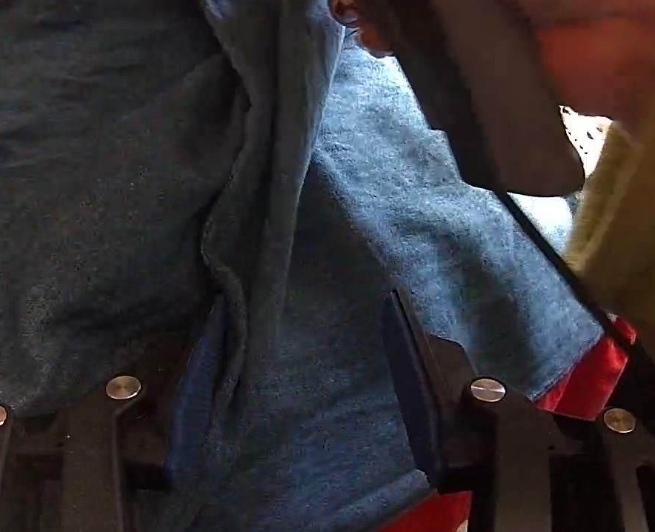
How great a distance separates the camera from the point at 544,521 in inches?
1.99

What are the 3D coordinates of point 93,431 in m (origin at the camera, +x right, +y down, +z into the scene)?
(-0.038, 0.029, 0.066)

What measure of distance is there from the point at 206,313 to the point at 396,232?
7.1 cm

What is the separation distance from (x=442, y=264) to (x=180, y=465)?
0.11 m

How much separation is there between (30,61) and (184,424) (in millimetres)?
123

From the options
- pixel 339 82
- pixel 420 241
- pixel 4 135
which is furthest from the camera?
pixel 339 82

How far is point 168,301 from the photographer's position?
11.3 cm

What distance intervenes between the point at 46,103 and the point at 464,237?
14.9cm

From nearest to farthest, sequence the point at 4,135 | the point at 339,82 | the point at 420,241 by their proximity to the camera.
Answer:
the point at 4,135
the point at 420,241
the point at 339,82

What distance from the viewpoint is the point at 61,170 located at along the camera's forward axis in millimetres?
112

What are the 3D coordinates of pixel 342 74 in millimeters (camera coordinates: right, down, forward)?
(7, -80, 180)

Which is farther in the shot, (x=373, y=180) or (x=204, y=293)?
(x=373, y=180)

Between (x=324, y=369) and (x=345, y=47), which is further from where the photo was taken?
(x=345, y=47)

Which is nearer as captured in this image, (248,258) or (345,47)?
(248,258)

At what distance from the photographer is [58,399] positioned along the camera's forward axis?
3.59 inches

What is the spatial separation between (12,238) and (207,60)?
84 millimetres

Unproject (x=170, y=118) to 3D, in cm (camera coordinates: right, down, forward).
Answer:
(-4.6, -4.3, 12.4)

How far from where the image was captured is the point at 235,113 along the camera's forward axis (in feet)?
0.42

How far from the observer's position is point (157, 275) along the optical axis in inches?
4.40

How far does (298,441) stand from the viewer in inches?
4.63

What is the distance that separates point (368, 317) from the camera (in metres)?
0.14

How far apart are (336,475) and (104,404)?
0.07 metres

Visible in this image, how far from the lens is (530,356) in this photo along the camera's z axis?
0.527ft
